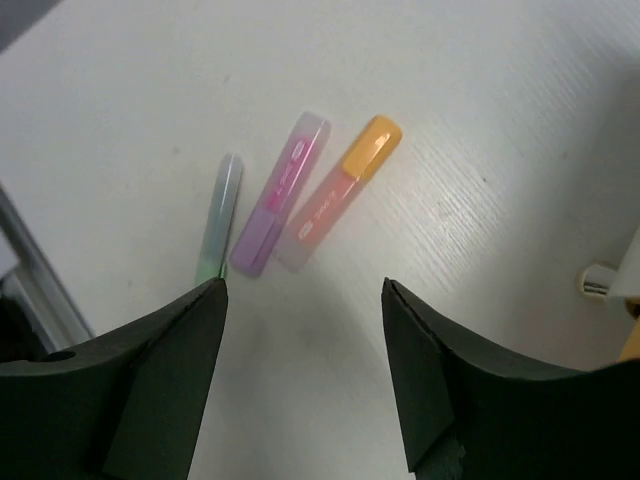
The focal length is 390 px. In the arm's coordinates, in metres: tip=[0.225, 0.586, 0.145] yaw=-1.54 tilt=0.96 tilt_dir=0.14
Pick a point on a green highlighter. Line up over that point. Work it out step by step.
Green highlighter: pixel (212, 265)
Spot straight below the gripper: (336, 281)
Offset right in the picture ~ -0.085 m
Offset up in the picture ~ 0.010 m
Picture right, in the arm's axes = (cos(yaw), sin(yaw)) = (cos(-1.54), sin(-1.54)) = (0.031, -1.000)
Picture up, in the arm's axes = (-sin(yaw), cos(yaw)) = (1.000, 0.031)
Move = offset right * picture right + offset up * picture up = -0.085 * (0.031, -1.000) + 0.010 * (1.000, 0.031) = (0.007, 0.085) m
Target = tip + move = (0.225, 0.586) + (0.007, 0.085) = (0.232, 0.671) m
Length of the move = sqrt(0.007**2 + 0.085**2) = 0.085 m
Lined up before moving (within 0.02 m)? 0.085 >= 0.02, so no
